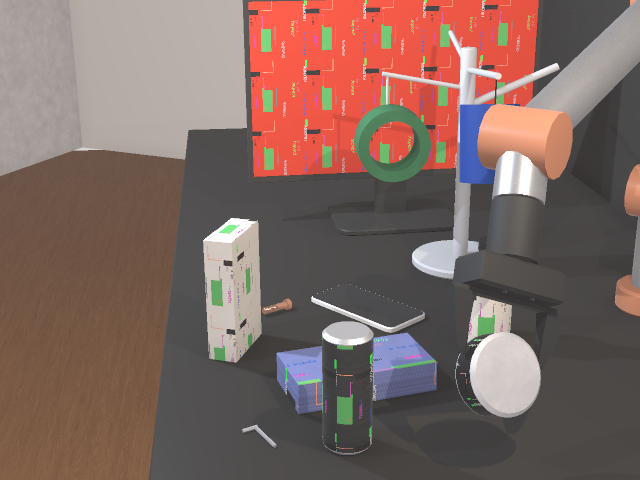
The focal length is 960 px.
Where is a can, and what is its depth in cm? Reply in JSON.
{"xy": [498, 375], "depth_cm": 95.0}
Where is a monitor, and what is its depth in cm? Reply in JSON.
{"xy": [341, 80], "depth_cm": 165.8}
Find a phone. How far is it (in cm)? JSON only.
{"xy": [368, 308], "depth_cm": 135.2}
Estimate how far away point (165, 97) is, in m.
5.313
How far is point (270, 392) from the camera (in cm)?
113.9
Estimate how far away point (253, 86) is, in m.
1.641
